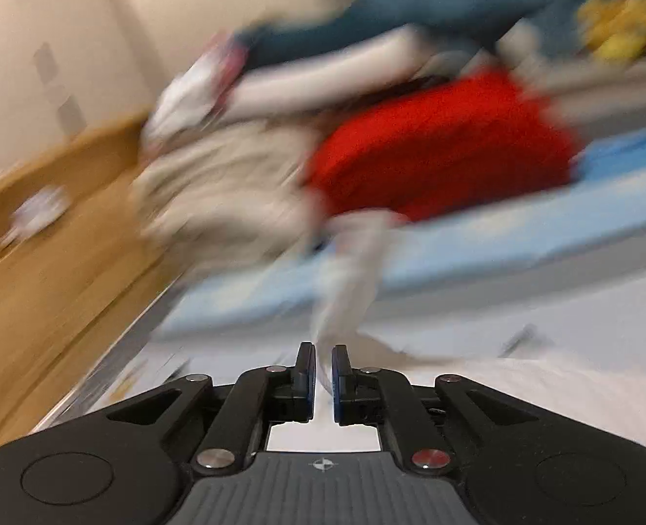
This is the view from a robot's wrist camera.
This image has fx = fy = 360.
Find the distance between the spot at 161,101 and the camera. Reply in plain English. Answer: The spot at 161,101 has a depth from the camera of 107.7 centimetres.
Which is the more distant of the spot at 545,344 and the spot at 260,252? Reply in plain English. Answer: Comparing the spot at 545,344 with the spot at 260,252, the object at greater depth is the spot at 260,252.
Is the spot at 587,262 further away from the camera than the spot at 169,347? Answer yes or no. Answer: no
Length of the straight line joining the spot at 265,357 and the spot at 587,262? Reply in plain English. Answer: The distance separating the spot at 265,357 and the spot at 587,262 is roughly 53.9 centimetres.
